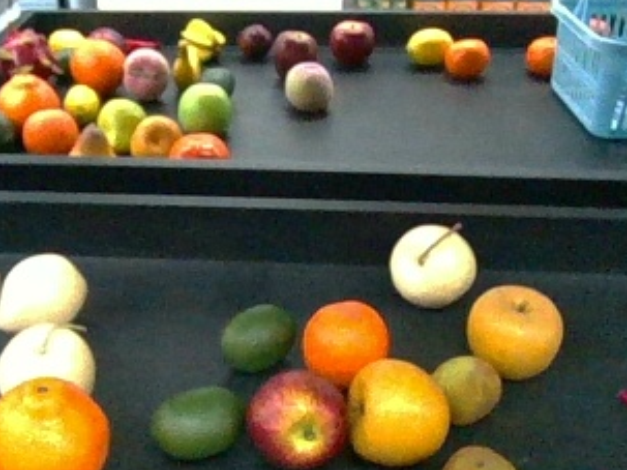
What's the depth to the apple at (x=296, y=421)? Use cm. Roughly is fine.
66 cm
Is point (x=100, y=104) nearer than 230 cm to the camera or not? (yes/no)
yes
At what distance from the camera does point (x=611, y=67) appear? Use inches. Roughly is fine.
54 in
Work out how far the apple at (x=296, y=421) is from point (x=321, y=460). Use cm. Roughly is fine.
4 cm
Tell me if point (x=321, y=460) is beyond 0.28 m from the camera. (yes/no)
yes
